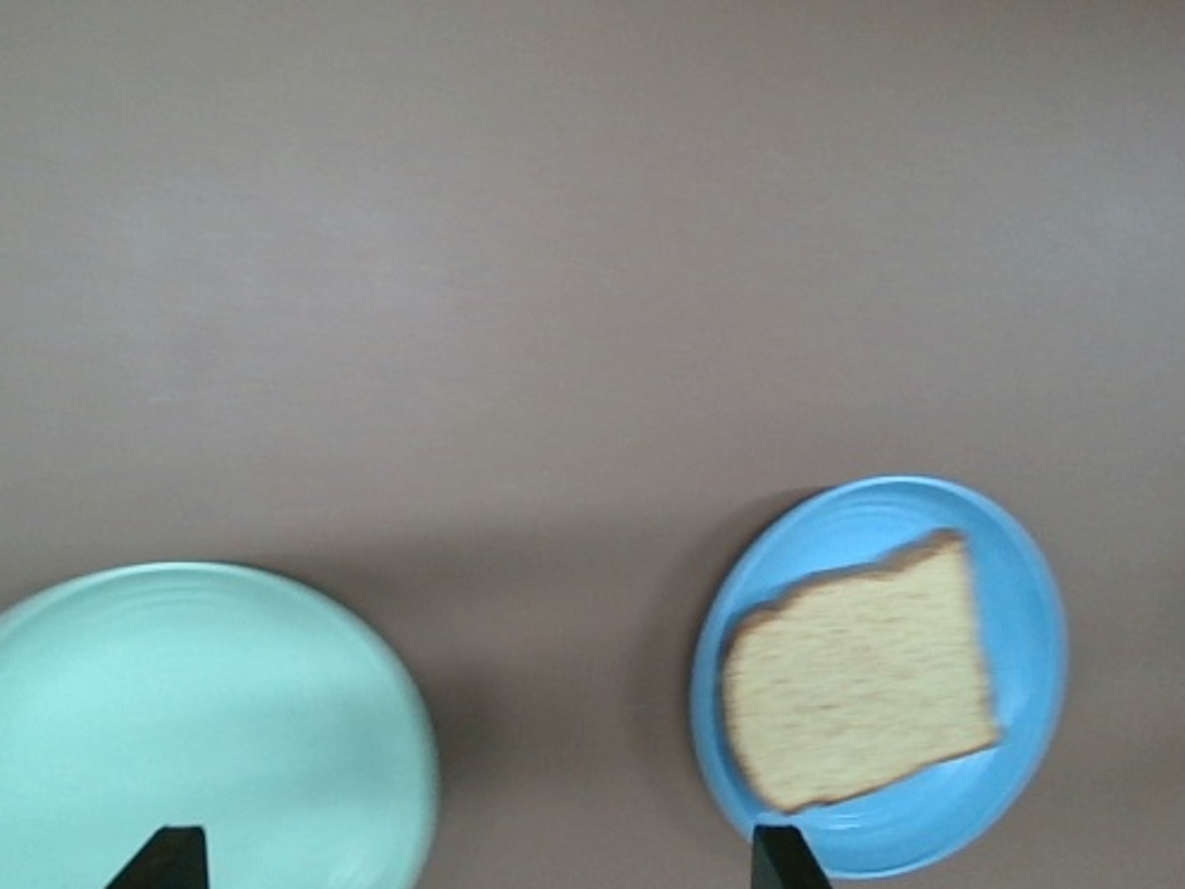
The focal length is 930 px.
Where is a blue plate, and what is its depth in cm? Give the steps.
Pixel: (897, 830)
Opposite edges: (878, 480), (878, 875)
Size in pixels = 875 - 480 = 395 px
Real size ≈ 19.7 cm
Distance from the camera = focal length · real size / size in pixels = 930 · 19.7 / 395 = 46.4 cm
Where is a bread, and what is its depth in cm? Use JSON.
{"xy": [854, 687], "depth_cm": 45.1}
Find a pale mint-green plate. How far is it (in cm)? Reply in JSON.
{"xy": [139, 699], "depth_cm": 37.8}
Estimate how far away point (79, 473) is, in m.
0.369
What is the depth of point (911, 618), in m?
0.456
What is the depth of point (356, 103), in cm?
38.1
